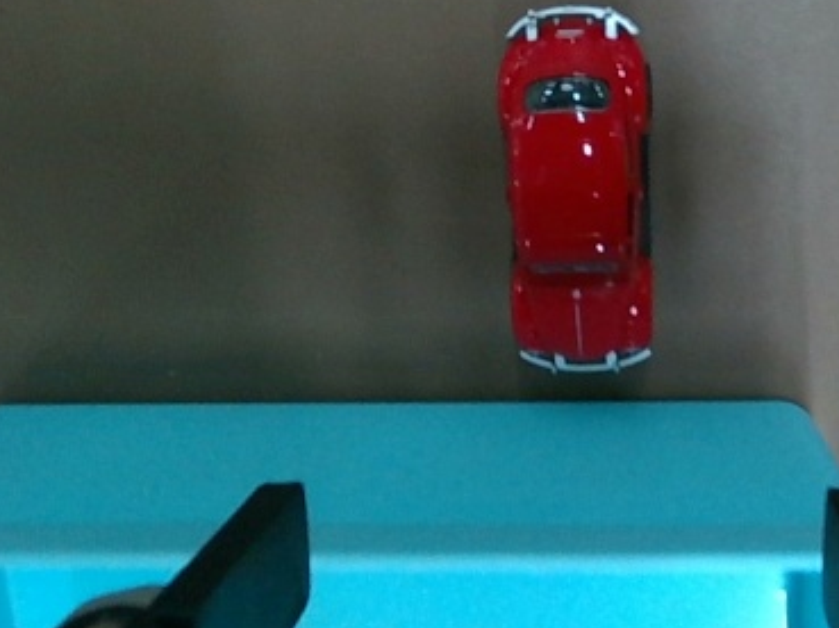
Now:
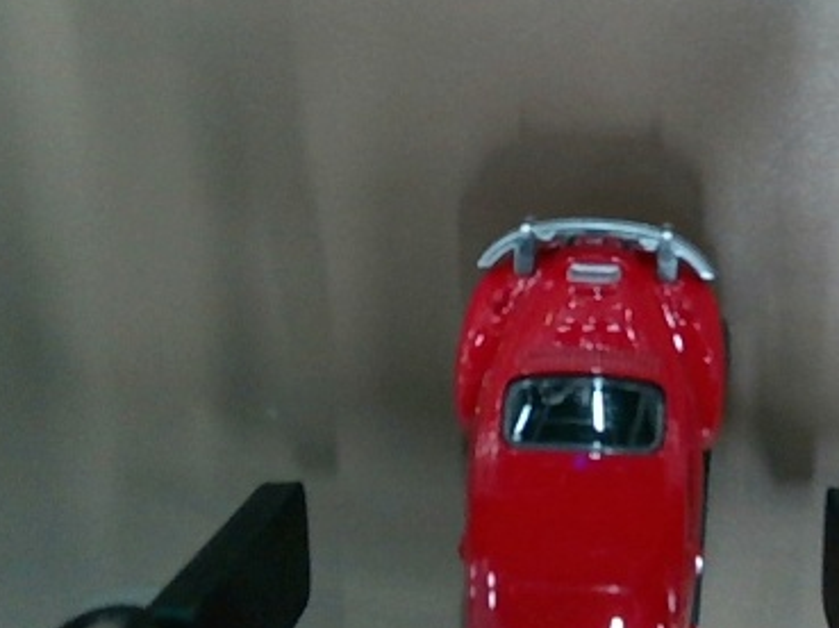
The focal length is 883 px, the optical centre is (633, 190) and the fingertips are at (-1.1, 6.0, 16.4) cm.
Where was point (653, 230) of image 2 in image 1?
[602, 9]
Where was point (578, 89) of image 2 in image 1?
out of view
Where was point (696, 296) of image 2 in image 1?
[628, 44]
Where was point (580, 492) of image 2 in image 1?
[568, 133]
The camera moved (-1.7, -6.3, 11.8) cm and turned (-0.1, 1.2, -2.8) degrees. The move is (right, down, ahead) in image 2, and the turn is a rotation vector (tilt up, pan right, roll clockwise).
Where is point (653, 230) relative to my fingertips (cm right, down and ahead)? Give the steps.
In image 1: (602, 9)
Lens distortion: small
Corrected for the turn = (602, 9) rotated by (0.1, -1.2, 2.8) degrees = (592, 5)
Parallax in y = 5 - 230 = -225 px
Pixels from centre = 5 - 190 = -185 px
Depth = (focal length · move down - pixels from centre · move ahead) / parallax = (883 · (-6.3) - (-185) · 11.8) / (-225) = (-5562.9 - (-2183)) / (-225) = -3379.9 / (-225) = 15.0 cm
Right of the camera = (x - centre x) · depth / focal length = (653 - 633) · 15.0 / 883 = 0.3 cm
Down from the camera = (y - centre y) · depth / focal length = (230 - 190) · 15.0 / 883 = 0.7 cm
From the fingertips = (right, down, depth) - fingertips = (0.3, 0.7, 15.0) - (-1.1, 6.0, 16.4) = (1.4, -5.3, -1.4) cm
Would closing now pinch that exact spot? no
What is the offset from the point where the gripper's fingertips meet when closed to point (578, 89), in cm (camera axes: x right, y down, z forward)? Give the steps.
In image 1: out of view, so can't triangulate
Estimated depth ≈ 15.7 cm
Right of the camera = (x - centre x) · depth / focal length = (578 - 633) · 15.7 / 883 = -1.0 cm
Down from the camera = (y - centre y) · depth / focal length = (89 - 190) · 15.7 / 883 = -1.8 cm
From the fingertips = (right, down, depth) - fingertips = (-1.0, -1.8, 15.7) - (-1.1, 6.0, 16.4) = (0.1, -7.8, -0.7) cm
Would closing now pinch that exact spot? no
